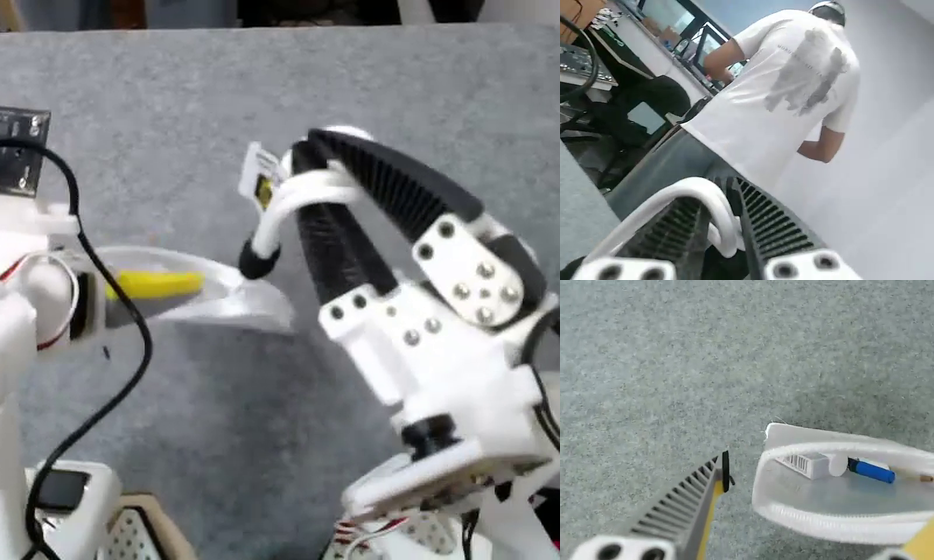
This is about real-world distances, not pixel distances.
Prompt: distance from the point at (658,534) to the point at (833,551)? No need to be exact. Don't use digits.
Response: twenty-seven centimetres

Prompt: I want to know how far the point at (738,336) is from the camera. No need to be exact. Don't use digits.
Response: thirty-six centimetres

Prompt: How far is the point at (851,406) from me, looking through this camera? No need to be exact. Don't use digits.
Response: thirty-three centimetres

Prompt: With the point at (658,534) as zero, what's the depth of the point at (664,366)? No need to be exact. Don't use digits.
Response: twenty-seven centimetres

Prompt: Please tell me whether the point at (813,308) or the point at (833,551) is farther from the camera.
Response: the point at (813,308)

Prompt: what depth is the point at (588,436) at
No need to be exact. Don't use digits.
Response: thirty-three centimetres

